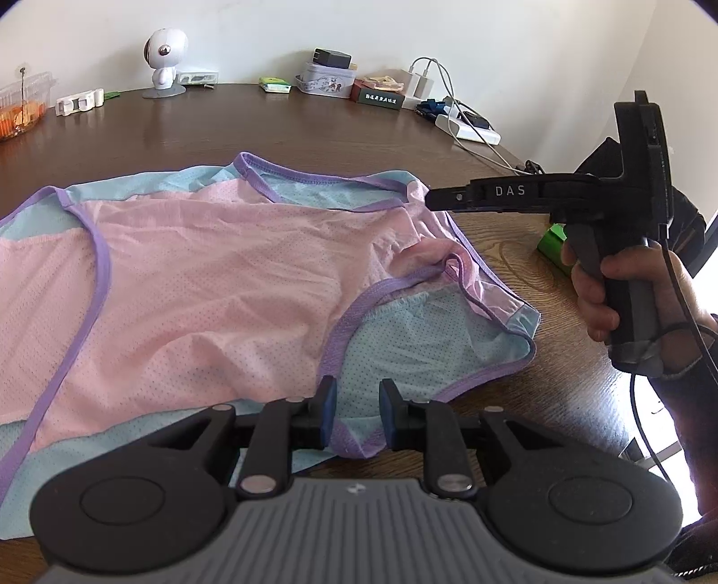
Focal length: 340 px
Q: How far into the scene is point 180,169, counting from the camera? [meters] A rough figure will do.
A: around 0.28 meters
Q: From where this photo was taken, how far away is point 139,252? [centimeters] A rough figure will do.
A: around 20 centimeters
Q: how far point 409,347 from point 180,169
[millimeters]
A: around 277 millimeters
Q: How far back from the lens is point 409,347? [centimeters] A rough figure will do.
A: around 21 centimeters
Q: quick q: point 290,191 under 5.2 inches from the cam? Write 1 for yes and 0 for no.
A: 0
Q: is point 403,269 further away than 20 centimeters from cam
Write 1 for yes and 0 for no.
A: 1
